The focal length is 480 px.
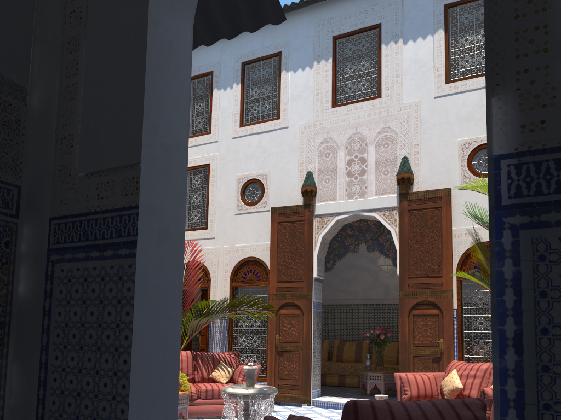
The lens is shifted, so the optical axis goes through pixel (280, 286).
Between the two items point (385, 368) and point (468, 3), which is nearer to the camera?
point (468, 3)

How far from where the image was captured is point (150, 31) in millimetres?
1014

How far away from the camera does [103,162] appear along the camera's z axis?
123cm

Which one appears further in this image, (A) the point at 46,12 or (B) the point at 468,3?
(B) the point at 468,3

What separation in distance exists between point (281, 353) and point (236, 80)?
3.92 meters

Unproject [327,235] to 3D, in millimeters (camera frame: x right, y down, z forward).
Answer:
(599, -637, 6070)

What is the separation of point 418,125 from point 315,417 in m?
3.52

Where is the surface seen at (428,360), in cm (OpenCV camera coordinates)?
(161, 82, 522)

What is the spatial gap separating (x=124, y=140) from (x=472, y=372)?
12.1 ft

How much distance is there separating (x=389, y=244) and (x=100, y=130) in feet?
16.3

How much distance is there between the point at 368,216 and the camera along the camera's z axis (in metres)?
5.79

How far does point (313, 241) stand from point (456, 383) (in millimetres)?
2627

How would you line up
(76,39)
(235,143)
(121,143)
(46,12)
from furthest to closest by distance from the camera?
(235,143) → (46,12) → (76,39) → (121,143)

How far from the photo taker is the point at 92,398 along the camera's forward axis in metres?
1.18

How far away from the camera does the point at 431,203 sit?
17.6 feet

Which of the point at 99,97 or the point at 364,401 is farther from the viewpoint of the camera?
the point at 364,401

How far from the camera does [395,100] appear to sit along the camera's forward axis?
18.8ft

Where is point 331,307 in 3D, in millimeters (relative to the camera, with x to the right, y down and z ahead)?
(888, 371, 8319)

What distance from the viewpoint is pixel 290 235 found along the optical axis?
20.1 ft

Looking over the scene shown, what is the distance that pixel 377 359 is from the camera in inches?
255

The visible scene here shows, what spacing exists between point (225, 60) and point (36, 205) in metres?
6.40

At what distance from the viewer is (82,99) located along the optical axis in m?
1.30

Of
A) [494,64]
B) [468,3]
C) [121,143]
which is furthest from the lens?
[468,3]
